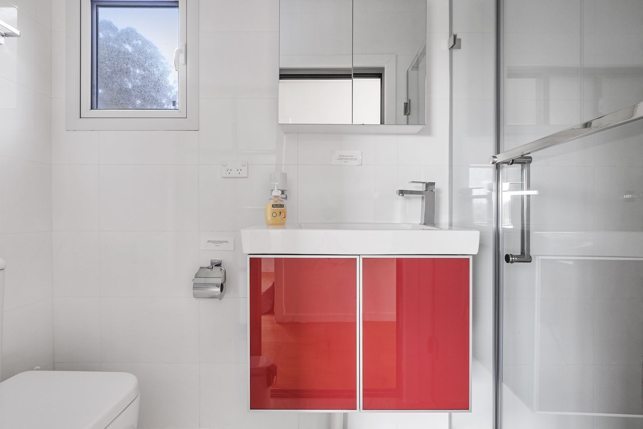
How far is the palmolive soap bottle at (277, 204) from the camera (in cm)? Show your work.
Edge pixels: (275, 182), (275, 225)
Actual size ≈ 16.8 cm
Size in the image = 225 − 182 = 43 px
Focal length ≈ 330 px
Distance = focal length × actual size / size in the image = 330 × 16.8 / 43 = 128.9 cm
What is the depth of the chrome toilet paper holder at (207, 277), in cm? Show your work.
Edge pixels: (211, 259), (211, 298)
Actual size ≈ 16.3 cm
Size in the image = 298 − 259 = 39 px
Distance = focal length × actual size / size in the image = 330 × 16.3 / 39 = 137.9 cm
